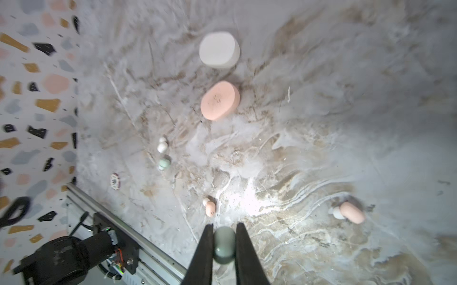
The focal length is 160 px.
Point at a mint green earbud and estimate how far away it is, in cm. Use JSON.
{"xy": [224, 245], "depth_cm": 8.3}
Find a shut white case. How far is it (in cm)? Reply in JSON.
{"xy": [219, 49], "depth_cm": 22.0}
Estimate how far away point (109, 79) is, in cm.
40.4
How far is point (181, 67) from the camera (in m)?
0.287
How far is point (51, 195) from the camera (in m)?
0.536
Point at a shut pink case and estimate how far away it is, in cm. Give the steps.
Pixel: (220, 100)
Edges: (202, 115), (236, 87)
Size in pixels = √((236 − 202)² + (115 − 87)²) = 44 px
Actual size ≈ 6.1 cm
Depth = focal length × actual size / size in pixels = 160 × 6.1 / 44 = 22.2 cm
